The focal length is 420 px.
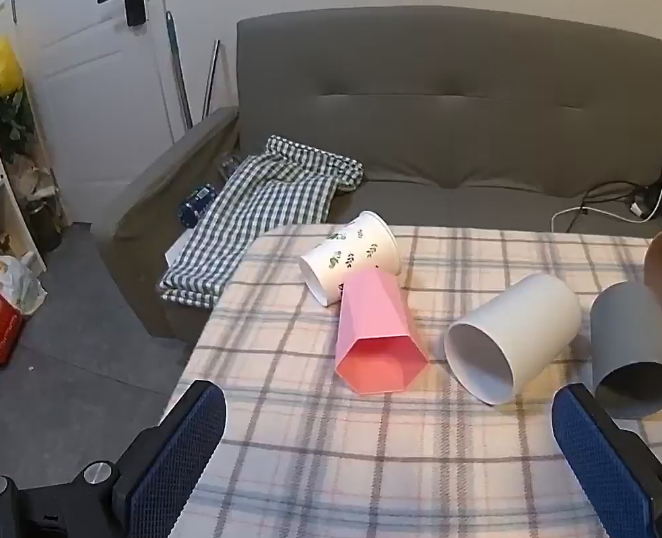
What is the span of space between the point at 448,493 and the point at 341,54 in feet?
3.217

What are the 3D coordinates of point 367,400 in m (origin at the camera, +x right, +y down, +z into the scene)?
(0.027, 0.103, 0.313)

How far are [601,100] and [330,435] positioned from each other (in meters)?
0.979

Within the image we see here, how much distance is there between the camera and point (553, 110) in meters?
0.843

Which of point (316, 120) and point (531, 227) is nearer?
point (531, 227)

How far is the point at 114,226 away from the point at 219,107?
637mm

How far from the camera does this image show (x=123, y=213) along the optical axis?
2.565ft

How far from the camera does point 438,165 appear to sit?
99.5 centimetres

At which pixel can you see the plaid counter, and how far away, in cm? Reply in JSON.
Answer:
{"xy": [403, 456], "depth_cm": 26.9}

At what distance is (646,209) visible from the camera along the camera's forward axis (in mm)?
817

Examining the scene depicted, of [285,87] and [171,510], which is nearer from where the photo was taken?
[171,510]

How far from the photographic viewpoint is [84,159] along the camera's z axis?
151.2cm

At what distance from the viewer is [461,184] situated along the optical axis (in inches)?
39.38

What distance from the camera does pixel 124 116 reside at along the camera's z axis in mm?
1334

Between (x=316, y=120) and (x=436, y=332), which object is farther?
(x=316, y=120)

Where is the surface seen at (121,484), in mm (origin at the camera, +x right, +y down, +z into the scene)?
(-43, 42, 66)

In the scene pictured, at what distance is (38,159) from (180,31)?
1065 mm

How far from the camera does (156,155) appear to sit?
1.401 m
